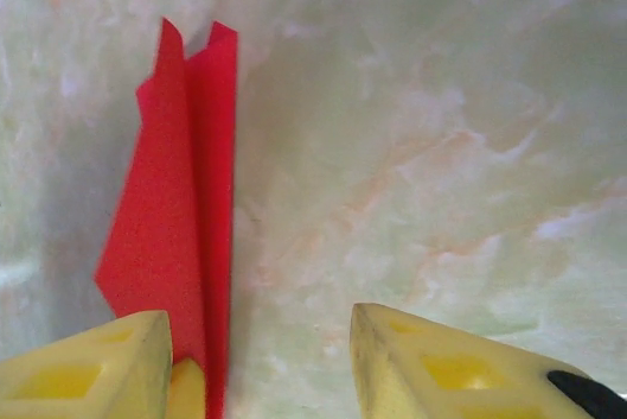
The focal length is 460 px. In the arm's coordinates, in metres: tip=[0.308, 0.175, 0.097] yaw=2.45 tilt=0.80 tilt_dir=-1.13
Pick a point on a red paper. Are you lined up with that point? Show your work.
Red paper: at (193, 94)
Spot straight below the gripper: (430, 231)
Offset right in the image: about -0.109 m
Offset up in the image: about 0.046 m
Image right, in the arm's axes = (cos(yaw), sin(yaw)) = (cos(2.45), sin(2.45)) = (-0.770, 0.638)
Image up, in the arm's axes = (-sin(yaw), cos(yaw)) = (-0.638, -0.770)
Move = offset right * image right + offset up * image up = -0.109 * (-0.770, 0.638) + 0.046 * (-0.638, -0.770) = (0.055, -0.105) m
New position = tip + move = (0.308, 0.175) + (0.055, -0.105) = (0.363, 0.070) m
Distance to move = sqrt(0.055^2 + (-0.105)^2) = 0.119 m
Lined up (within 0.02 m)? 0.119 >= 0.02, so no
